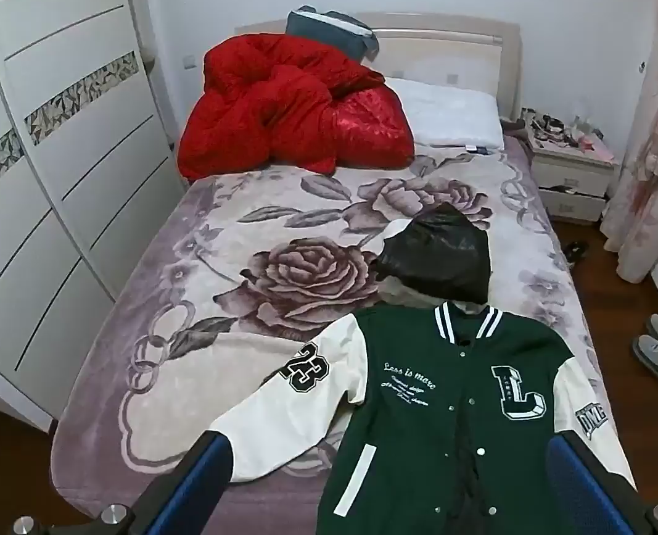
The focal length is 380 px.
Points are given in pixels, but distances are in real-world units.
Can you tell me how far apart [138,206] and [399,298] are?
66.72 inches

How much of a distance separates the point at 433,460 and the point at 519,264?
65.5cm

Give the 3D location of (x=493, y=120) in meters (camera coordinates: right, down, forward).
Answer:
(0.741, -0.721, 1.583)

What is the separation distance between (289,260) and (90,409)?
0.717 metres

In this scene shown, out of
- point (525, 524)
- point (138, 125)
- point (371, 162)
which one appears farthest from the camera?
point (138, 125)

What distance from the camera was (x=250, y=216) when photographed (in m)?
1.313

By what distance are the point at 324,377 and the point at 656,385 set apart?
4.485 ft

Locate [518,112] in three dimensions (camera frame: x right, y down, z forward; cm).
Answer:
(96.8, -87.0, 173.7)

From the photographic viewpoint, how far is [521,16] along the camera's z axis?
1416 mm

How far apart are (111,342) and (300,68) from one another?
1273 mm

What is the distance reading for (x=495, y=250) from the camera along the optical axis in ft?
3.497

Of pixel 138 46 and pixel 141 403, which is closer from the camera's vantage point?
pixel 141 403

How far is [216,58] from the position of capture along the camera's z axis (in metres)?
1.491

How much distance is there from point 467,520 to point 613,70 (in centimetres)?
220.1

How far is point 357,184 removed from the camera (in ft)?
4.590

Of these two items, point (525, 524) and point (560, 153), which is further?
point (560, 153)

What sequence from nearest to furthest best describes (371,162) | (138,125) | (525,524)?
(525,524)
(371,162)
(138,125)

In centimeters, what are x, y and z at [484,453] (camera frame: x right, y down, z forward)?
(28.7, 34.5, 60.8)

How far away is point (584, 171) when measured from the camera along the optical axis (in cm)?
157.9

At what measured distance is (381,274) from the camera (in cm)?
93.6

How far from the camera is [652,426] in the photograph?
94.4 cm

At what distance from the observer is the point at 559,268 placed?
0.981m
